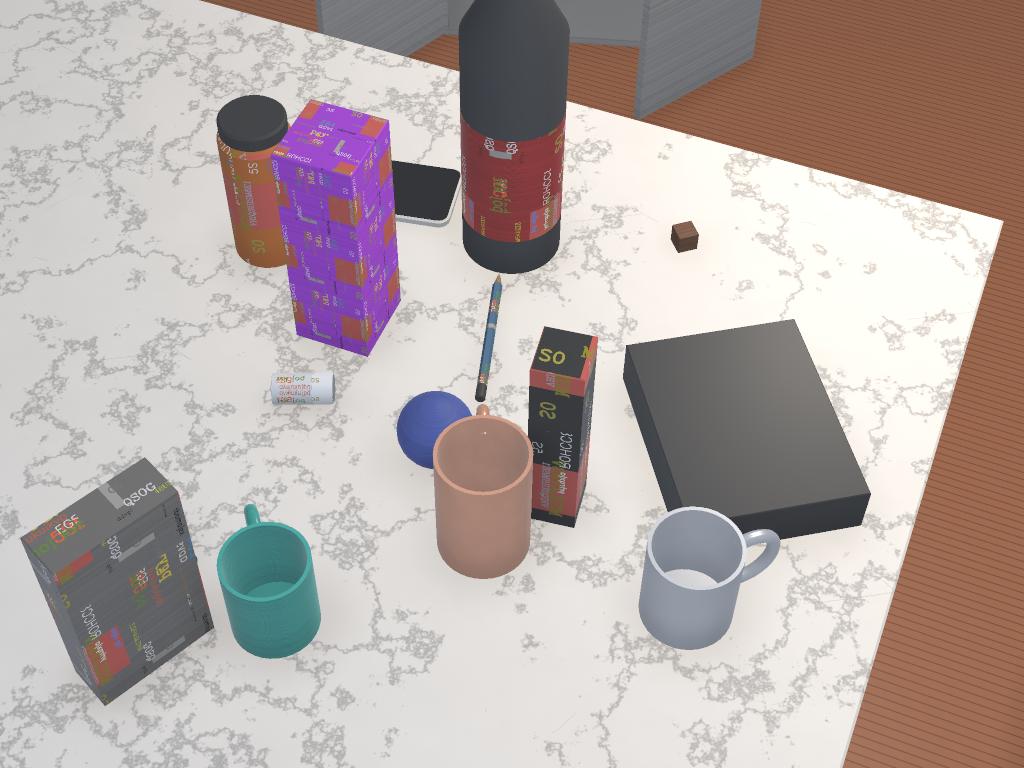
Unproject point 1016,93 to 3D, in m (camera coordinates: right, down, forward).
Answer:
(0.822, -0.473, 2.540)

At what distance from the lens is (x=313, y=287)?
1276 mm

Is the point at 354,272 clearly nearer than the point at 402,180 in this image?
Yes

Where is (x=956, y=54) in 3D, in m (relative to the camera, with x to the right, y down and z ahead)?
(0.742, -0.550, 2.602)

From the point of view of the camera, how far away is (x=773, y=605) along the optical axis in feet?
3.834

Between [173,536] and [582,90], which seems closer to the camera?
[173,536]

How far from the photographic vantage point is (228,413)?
127.9cm

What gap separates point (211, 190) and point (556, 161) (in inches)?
13.62

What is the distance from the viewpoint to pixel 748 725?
3.628 feet

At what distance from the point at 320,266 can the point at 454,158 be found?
10.79 inches

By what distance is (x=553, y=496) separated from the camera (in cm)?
118.5

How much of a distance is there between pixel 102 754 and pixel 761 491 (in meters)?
0.515

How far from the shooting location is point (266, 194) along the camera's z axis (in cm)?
130.9

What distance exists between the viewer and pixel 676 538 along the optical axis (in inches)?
45.22

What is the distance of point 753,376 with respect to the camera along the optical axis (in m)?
1.253

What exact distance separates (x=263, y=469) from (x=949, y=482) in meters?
1.111

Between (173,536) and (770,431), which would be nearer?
(173,536)
